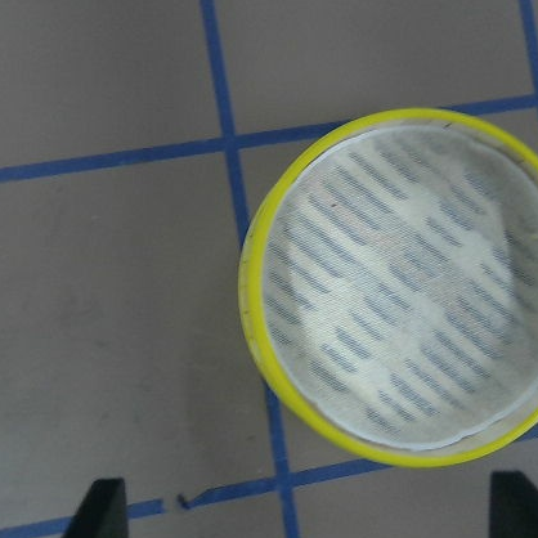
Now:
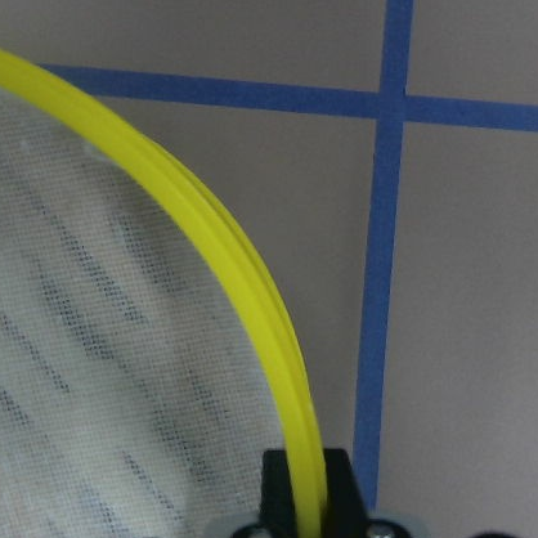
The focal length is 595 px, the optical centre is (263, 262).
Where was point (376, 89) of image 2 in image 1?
[533, 93]
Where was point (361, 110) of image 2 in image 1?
[528, 104]
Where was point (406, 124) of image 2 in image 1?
out of view
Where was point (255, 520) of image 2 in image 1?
on the gripper
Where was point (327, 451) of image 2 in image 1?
on the gripper
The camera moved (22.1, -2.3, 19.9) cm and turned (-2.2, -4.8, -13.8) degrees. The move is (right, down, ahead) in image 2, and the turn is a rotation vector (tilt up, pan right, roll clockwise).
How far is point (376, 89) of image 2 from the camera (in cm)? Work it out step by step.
Match in image 1: (533, 93)
Lens distortion: small
With the camera's turn undone = (533, 93) rotated by (2.2, 4.8, 13.8) degrees = (636, 140)
Parallax in x = 636 − 376 = 260 px
Pixels from centre = 636 − 263 = 373 px
Depth = (focal length × move right − pixels from centre × move ahead) ÷ parallax = (595 × 22.1 − 373 × 19.9) ÷ 260 = (13149.5 − 7422.7) ÷ 260 = 5726.8 ÷ 260 = 22.0 cm
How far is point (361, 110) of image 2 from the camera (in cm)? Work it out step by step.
Match in image 1: (528, 104)
Lens distortion: small
With the camera's turn undone = (528, 104) rotated by (2.2, 4.8, 13.8) degrees = (628, 150)
Parallax in x = 628 − 361 = 267 px
Pixels from centre = 628 − 263 = 365 px
Depth = (focal length × move right − pixels from centre × move ahead) ÷ parallax = (595 × 22.1 − 365 × 19.9) ÷ 267 = (13149.5 − 7263.5) ÷ 267 = 5886 ÷ 267 = 22.0 cm
